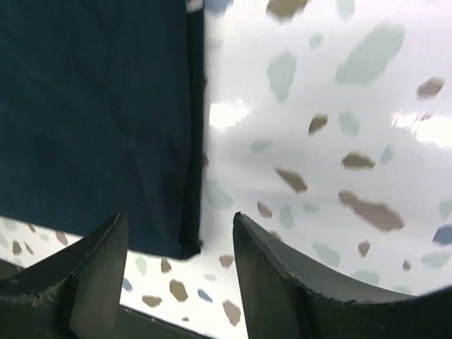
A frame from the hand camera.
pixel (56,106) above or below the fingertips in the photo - above
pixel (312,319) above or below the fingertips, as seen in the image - below
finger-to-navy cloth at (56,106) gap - 12.4cm
